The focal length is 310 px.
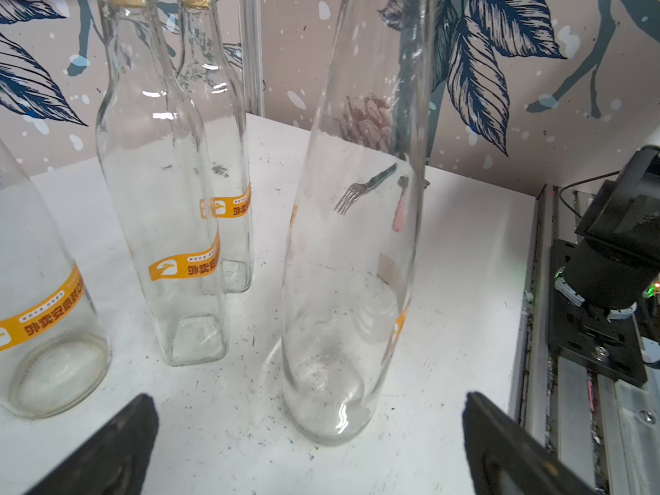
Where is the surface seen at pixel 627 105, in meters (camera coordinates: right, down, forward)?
(0.459, -0.208, 0.509)

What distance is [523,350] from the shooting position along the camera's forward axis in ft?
1.057

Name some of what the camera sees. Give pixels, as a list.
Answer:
- bottle [346,294]

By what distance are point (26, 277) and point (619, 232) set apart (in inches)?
17.58

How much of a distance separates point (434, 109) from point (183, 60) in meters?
0.550

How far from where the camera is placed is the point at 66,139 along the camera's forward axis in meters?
0.527

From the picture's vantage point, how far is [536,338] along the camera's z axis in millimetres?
332

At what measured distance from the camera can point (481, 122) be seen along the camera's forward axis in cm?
61.3

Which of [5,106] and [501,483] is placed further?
[5,106]

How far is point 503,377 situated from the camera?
0.296 metres

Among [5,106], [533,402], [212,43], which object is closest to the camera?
[212,43]

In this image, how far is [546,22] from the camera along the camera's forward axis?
495 millimetres

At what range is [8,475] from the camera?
19.3 cm

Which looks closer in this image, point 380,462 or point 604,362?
point 380,462

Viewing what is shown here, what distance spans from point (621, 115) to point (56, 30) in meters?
0.924

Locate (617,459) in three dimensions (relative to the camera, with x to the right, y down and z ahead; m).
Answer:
(0.209, 0.145, 0.253)

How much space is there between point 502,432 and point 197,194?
175mm

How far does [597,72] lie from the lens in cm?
50.1
